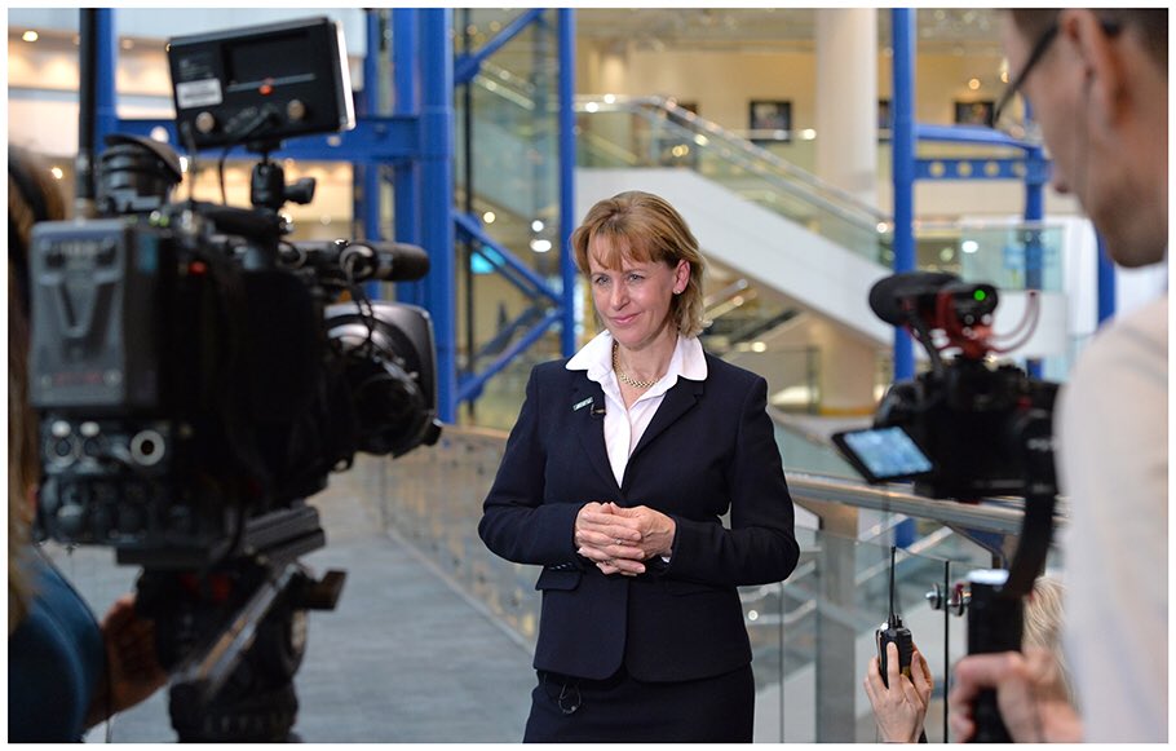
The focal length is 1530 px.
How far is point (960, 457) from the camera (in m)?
1.268
